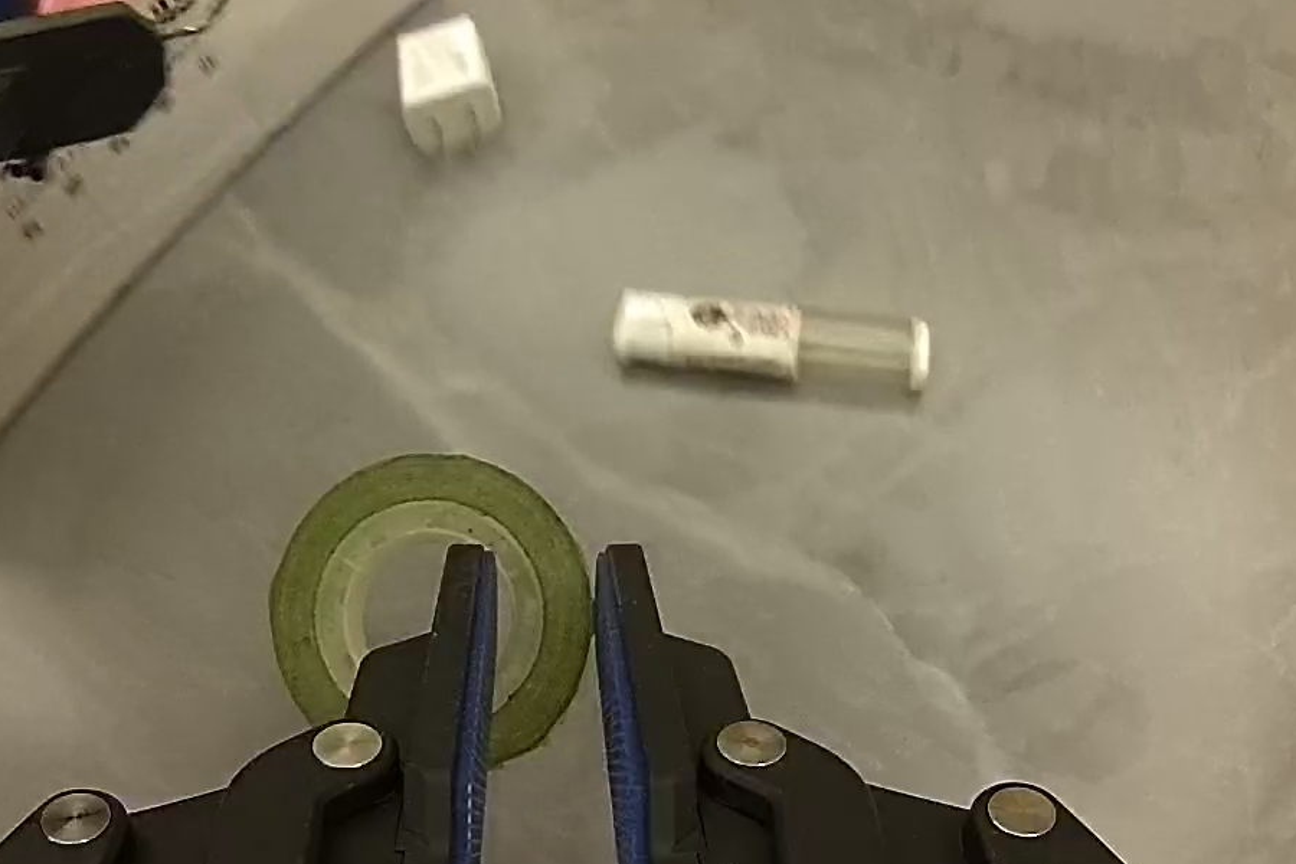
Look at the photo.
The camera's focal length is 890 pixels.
(1) The white plug adapter: how wide? Round it. Say it as you would aloud.
Solution: three centimetres
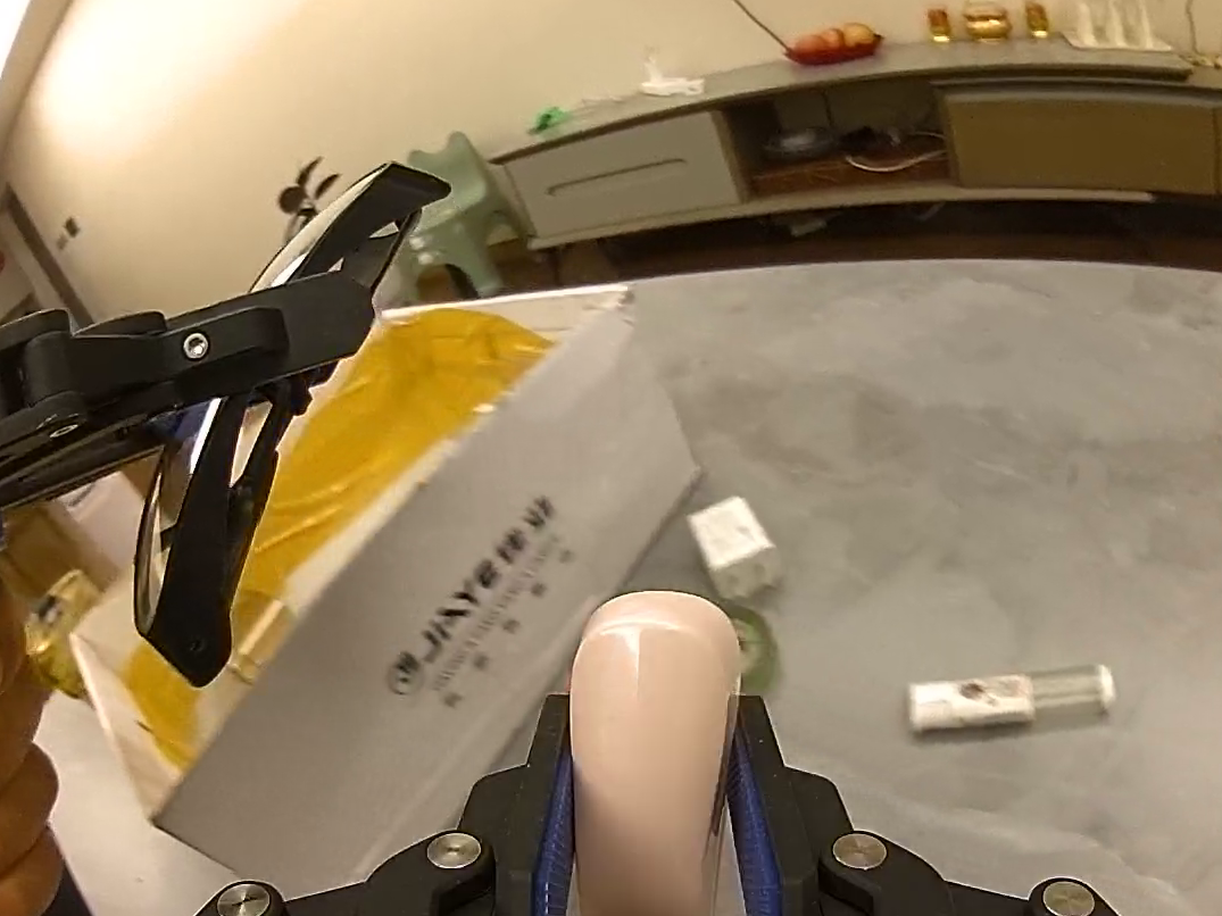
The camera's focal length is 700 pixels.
(2) The small white box: how wide? Round it. Say it as you would aloud.
Solution: three centimetres
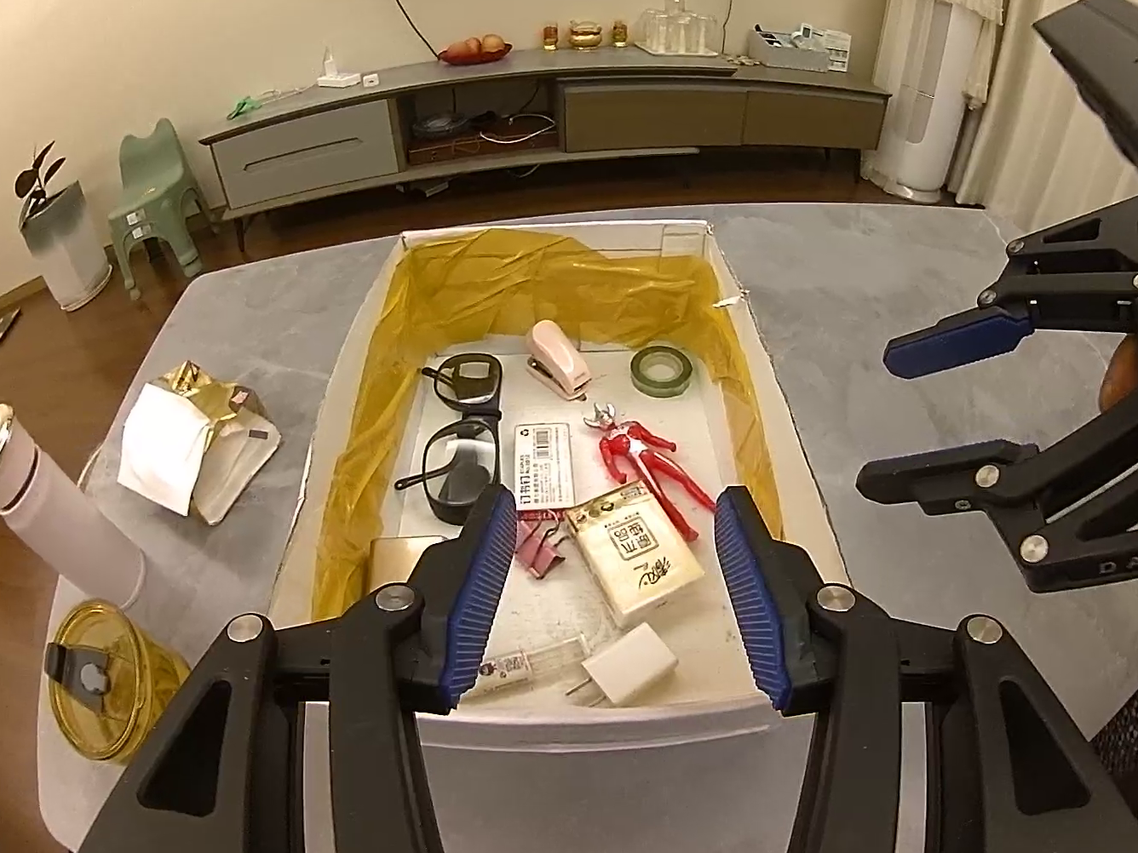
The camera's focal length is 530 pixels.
(3) The green tape roll: how wide? Round it. Say it as you would aloud.
Solution: five centimetres
